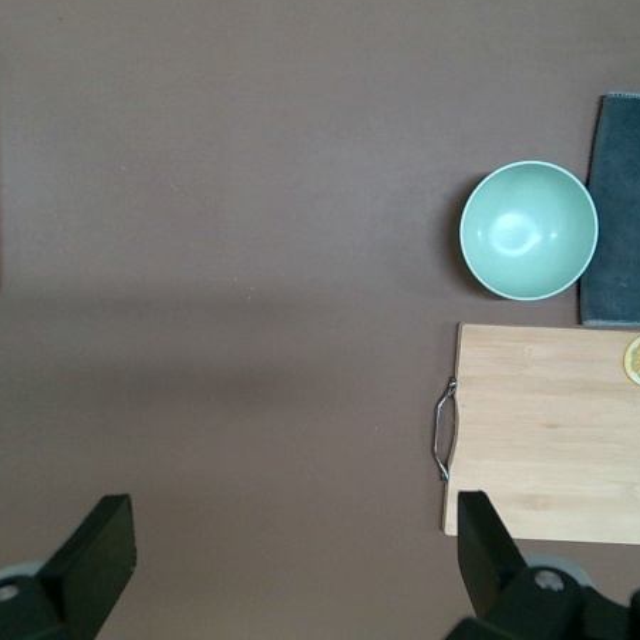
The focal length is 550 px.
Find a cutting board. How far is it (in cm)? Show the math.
Position in the image: (559, 437)
Edge pixels: (597, 541), (609, 329)
Size in the image = √((609 - 597)² + (541 - 329)²) = 212 px
Real size ≈ 23.5 cm
Distance from the camera = focal length × real size / size in the image = 550 × 23.5 / 212 = 61.0 cm
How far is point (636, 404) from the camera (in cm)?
58.6
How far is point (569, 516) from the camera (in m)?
0.597
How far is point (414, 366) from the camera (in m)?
0.591
